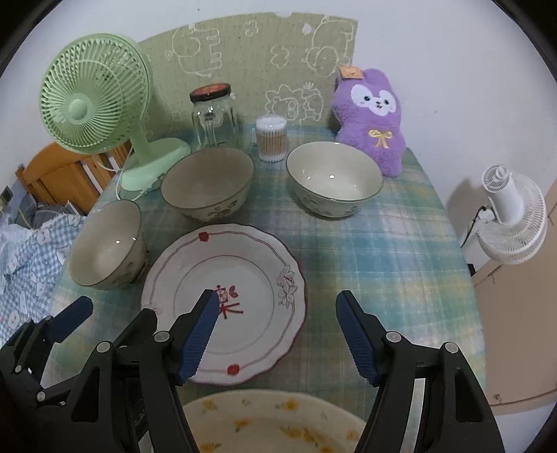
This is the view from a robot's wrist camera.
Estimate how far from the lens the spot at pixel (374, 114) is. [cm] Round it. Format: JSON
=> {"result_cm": 29}
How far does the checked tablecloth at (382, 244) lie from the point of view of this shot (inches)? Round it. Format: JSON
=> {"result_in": 10}
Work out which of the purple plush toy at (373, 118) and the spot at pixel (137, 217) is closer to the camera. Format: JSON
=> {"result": "spot at pixel (137, 217)"}
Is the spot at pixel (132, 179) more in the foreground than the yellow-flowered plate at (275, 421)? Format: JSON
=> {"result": false}
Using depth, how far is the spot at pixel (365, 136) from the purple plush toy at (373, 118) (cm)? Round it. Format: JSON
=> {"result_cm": 4}
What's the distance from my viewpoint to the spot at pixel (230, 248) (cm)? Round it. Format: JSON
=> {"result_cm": 25}
